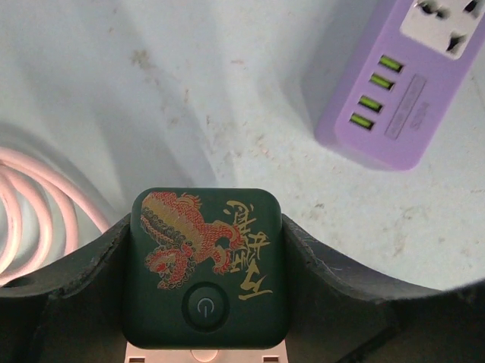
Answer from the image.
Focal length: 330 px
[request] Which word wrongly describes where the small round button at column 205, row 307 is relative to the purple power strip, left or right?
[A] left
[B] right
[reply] B
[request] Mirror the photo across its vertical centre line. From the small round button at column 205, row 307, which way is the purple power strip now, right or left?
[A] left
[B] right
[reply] A
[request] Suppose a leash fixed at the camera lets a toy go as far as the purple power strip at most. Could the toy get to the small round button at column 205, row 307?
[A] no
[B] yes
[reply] B
